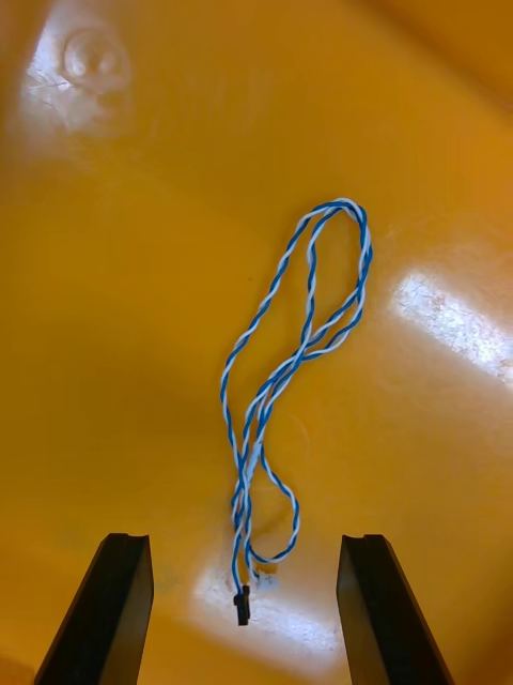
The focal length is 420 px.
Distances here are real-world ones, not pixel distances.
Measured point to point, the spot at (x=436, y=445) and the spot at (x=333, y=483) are 4.0 cm apart.
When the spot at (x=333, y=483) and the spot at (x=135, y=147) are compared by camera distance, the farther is the spot at (x=333, y=483).
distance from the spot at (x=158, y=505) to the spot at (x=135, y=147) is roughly 12.2 cm
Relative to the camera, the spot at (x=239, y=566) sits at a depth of 16.2 cm.
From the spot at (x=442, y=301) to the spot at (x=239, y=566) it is 12.3 cm.
